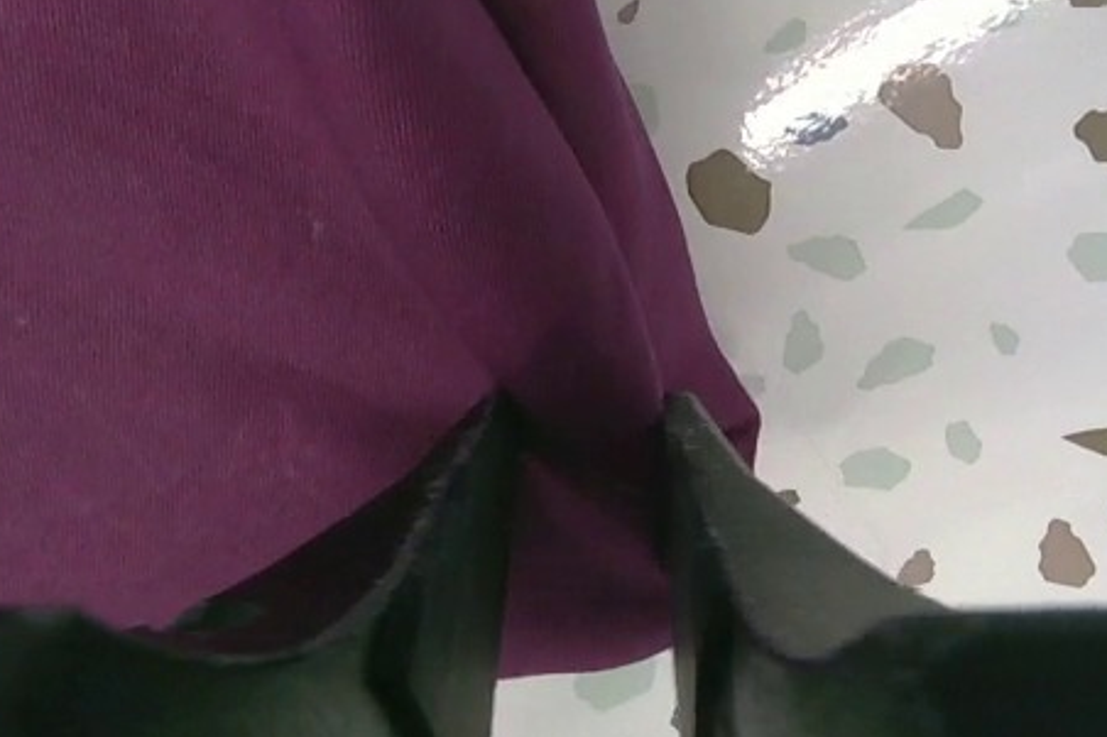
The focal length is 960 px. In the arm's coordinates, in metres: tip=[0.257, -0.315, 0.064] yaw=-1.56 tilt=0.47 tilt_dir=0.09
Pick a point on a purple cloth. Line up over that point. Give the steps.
Purple cloth: at (251, 162)
Spot straight below the gripper: (592, 407)
Gap right in the image ≈ -0.059 m
Gap up in the image ≈ 0.032 m
Image right, in the arm's axes = (cos(yaw), sin(yaw)) = (cos(-1.56), sin(-1.56)) = (0.011, -1.000)
Image up, in the arm's axes = (-sin(yaw), cos(yaw)) = (1.000, 0.011)
Move = gap right × image right + gap up × image up = -0.059 × (0.011, -1.000) + 0.032 × (1.000, 0.011) = (0.031, 0.059) m
Target = tip + move = (0.257, -0.315) + (0.031, 0.059) = (0.288, -0.256) m
Length of the move = √(0.031² + 0.059²) = 0.067 m
Already lined up (within 0.02 m)? 0.067 ≥ 0.02, so no
